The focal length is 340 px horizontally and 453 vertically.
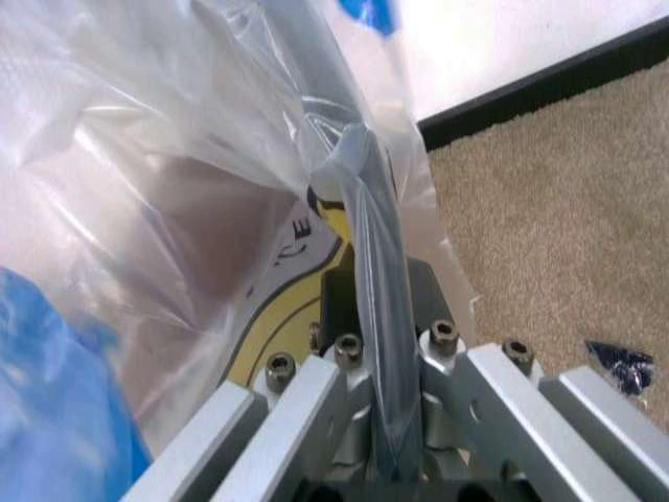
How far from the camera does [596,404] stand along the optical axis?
66mm

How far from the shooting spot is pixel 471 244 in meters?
0.456

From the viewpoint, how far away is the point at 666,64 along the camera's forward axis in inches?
17.19

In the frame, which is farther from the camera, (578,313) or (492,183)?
(492,183)

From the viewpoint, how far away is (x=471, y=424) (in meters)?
0.078

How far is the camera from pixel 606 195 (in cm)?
41.3

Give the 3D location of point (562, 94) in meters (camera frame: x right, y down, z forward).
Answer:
(0.321, -0.165, 0.462)

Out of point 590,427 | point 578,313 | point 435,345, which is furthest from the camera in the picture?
point 578,313

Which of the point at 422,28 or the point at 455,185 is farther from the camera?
the point at 455,185

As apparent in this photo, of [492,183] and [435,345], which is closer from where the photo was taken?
[435,345]

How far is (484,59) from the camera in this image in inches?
16.85

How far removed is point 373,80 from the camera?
432 mm

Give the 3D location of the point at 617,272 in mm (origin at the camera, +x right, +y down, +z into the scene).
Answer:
(329, 16, 383)

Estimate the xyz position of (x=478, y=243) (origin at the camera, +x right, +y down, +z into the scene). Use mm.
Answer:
(198, -11, 453)

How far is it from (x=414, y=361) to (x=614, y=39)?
526 millimetres

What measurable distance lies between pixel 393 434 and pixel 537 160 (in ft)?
1.553

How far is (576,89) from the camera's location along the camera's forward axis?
1.503 feet

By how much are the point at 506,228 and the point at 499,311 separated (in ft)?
0.286

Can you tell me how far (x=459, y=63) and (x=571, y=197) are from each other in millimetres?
192

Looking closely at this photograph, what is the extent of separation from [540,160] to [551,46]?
0.107 meters

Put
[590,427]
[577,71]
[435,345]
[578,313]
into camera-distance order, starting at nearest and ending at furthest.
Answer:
[590,427] < [435,345] < [578,313] < [577,71]

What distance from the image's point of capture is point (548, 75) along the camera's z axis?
0.444 metres

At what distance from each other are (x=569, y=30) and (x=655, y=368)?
303 mm
